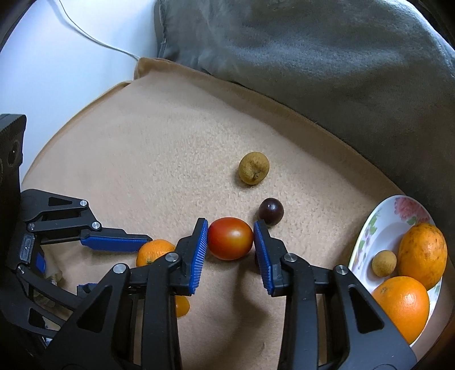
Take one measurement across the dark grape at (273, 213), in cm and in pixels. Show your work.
Real span ≈ 2.0 cm
Edge pixels: (261, 202), (280, 220)
Span in the image = √((280 − 261)² + (220 − 202)²) = 26 px
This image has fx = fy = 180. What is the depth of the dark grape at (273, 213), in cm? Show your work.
Distance from the camera = focal length × real span ÷ span in the image = 180 × 2.0 ÷ 26 = 13.8 cm
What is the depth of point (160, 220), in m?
0.146
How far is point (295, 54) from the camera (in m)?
0.125
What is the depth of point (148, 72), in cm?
29.0
